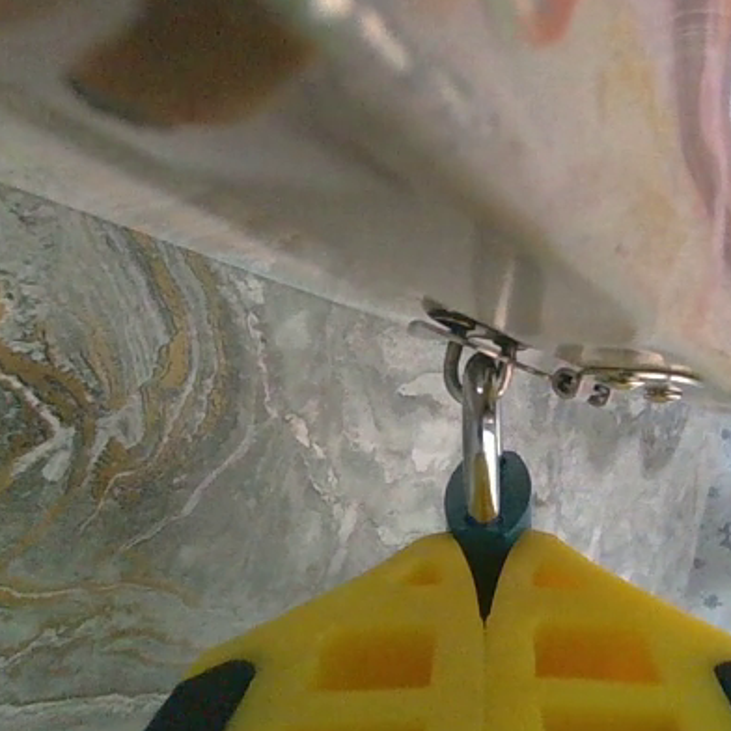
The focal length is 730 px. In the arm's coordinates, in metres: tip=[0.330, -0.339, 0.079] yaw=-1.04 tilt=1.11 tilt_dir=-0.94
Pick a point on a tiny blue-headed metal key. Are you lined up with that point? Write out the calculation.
Tiny blue-headed metal key: at (485, 506)
Spot straight below the gripper: (133, 454)
Offset right in the picture ~ -0.004 m
Offset up in the picture ~ 0.014 m (measured in the arm's xy plane; from this camera angle, the point appears below the landing spot)
Picture right, in the arm's axes = (cos(yaw), sin(yaw)) = (cos(-1.04), sin(-1.04)) = (0.506, -0.862)
Picture up, in the arm's axes = (-sin(yaw), cos(yaw)) = (0.862, 0.506)
Move = offset right * picture right + offset up * picture up = -0.004 * (0.506, -0.862) + 0.014 * (0.862, 0.506) = (0.010, 0.011) m
Target = tip + move = (0.330, -0.339) + (0.010, 0.011) = (0.340, -0.328) m
Distance to move = sqrt(0.010**2 + 0.011**2) = 0.015 m
Lined up (within 0.02 m)? 0.015 < 0.02, so yes
